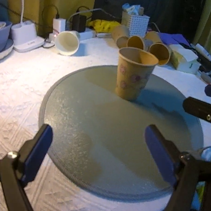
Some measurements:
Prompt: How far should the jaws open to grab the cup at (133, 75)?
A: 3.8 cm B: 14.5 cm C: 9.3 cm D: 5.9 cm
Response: D

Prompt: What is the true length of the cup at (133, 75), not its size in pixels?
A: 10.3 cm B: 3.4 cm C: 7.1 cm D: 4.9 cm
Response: A

